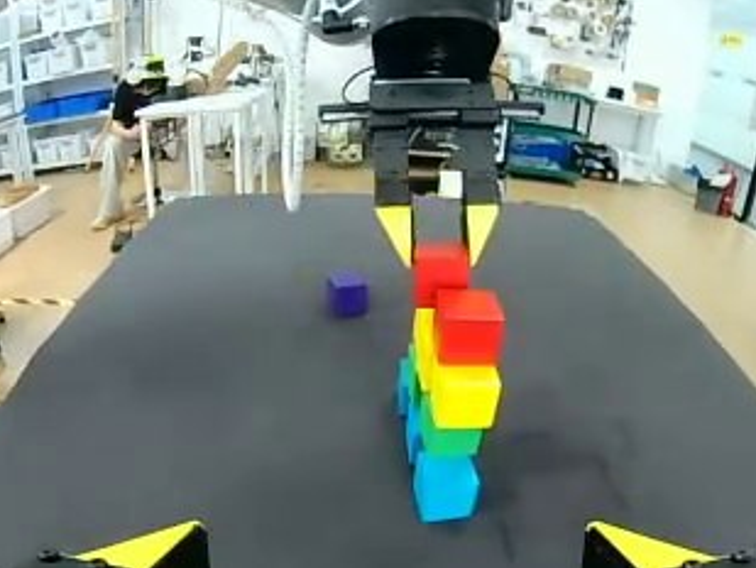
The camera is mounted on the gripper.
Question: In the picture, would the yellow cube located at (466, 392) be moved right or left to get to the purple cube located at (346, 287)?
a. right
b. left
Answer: b.

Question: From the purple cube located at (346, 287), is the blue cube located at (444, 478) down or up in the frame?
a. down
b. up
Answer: a.

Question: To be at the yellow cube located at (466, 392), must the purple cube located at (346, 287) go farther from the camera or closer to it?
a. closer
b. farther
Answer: a.

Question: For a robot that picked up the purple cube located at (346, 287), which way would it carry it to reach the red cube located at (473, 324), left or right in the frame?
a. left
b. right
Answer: b.

